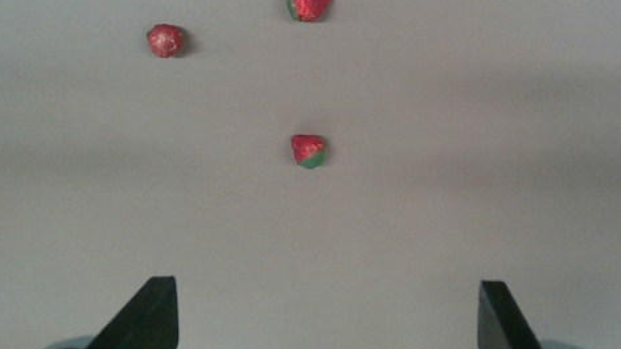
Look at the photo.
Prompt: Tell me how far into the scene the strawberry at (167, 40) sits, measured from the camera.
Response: 47.7 cm

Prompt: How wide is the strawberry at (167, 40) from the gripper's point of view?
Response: 3.4 cm

